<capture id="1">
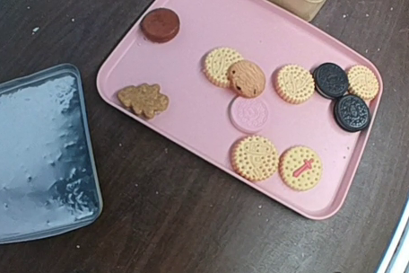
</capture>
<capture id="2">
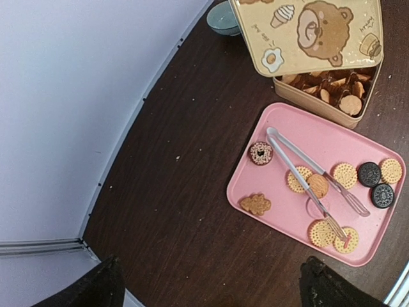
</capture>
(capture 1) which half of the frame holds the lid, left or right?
Left.
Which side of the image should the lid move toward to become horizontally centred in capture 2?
Left.
